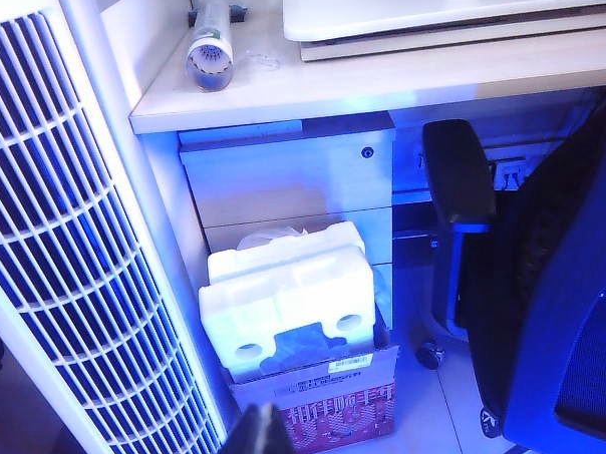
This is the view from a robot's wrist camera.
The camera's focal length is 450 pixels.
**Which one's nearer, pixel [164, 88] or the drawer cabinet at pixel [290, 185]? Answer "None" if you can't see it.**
Pixel [164, 88].

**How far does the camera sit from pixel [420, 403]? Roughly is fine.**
102 cm.

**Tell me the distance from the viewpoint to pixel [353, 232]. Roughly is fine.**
74 cm.

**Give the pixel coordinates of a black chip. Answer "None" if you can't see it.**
None

